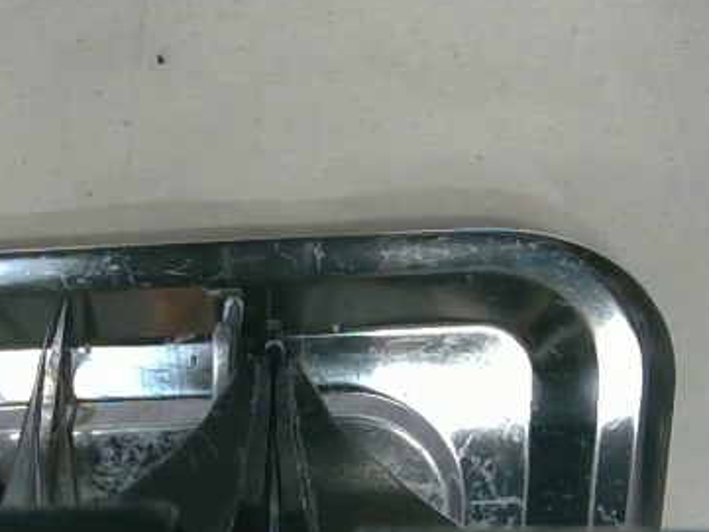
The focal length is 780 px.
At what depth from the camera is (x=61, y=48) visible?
128 millimetres

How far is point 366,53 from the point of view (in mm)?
135

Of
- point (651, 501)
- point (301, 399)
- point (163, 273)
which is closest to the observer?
point (301, 399)

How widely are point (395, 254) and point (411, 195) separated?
11mm

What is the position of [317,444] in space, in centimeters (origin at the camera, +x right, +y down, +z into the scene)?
(-0.5, 2.3, 9.9)

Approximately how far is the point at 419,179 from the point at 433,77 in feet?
0.059

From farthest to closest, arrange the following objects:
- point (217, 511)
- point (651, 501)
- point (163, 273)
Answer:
point (651, 501)
point (163, 273)
point (217, 511)

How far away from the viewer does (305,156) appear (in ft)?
0.455

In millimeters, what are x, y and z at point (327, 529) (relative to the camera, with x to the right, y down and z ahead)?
(-3, 24, 71)

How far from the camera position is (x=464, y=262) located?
0.474ft

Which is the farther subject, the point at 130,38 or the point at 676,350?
the point at 676,350

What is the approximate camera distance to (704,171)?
0.489 ft

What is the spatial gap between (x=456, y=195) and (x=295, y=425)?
0.190 ft

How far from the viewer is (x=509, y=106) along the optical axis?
14.1 cm

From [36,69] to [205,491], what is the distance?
84 millimetres

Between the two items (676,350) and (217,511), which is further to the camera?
(676,350)

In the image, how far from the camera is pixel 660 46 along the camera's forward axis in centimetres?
14.2

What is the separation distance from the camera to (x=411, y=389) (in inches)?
6.00

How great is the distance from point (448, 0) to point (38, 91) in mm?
72

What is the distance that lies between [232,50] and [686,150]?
0.276 ft

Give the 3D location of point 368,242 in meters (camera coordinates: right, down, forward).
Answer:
(0.002, -0.004, 0.142)

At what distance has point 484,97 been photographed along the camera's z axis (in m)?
0.140

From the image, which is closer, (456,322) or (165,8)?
(165,8)
